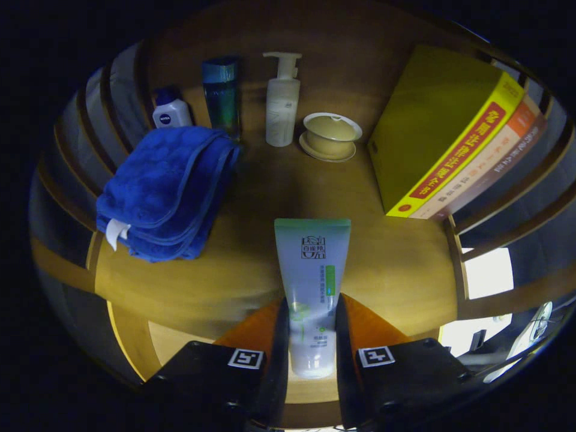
How far does the camera sit from the surface at (162, 221), in cm?
15.2 cm
Depth of the folded blue towel from the viewer, in cm?
16.1 cm
Locate the saucer with one point.
(331, 158)
How distant is the white pump bottle located at (282, 102) from the surface at (270, 102), in cm?
1.8 cm
distance the surface at (465, 140) and the surface at (170, 206)
(Unit: cm)
27.2 cm
Judging from the image, how far is the small blue-capped bottle located at (170, 112) from the surface at (229, 227), in cm?
23.9 cm
